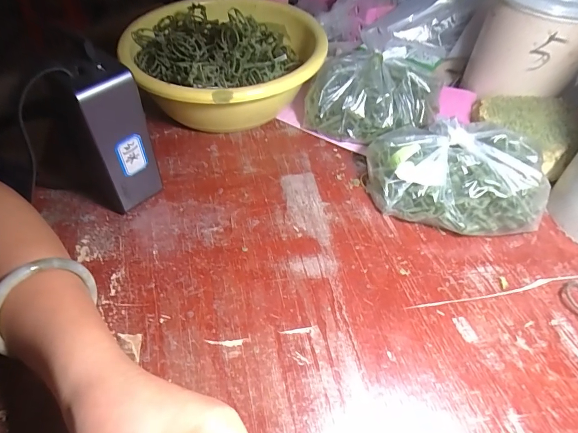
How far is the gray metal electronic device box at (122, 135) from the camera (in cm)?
30.8
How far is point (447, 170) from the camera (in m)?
0.292
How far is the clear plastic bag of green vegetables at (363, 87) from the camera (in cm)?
39.3
